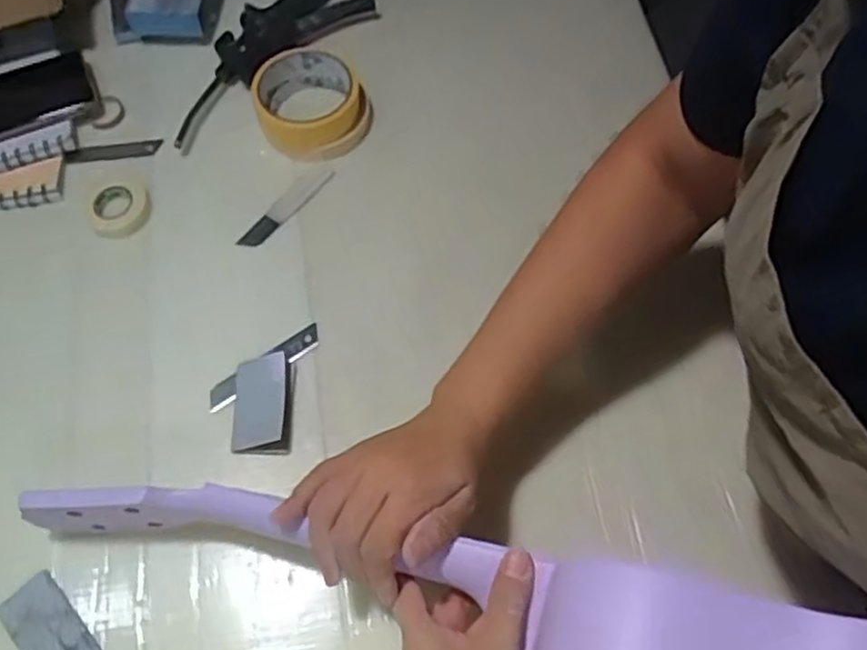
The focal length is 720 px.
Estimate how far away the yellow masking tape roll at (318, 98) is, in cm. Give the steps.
Endpoints: (252, 104), (370, 104)
True size ≈ 10.0 cm
Size in the image = 370 - 252 = 118 px
Distance from the camera = focal length × true size / size in the image = 720 × 10.0 / 118 = 61.0 cm
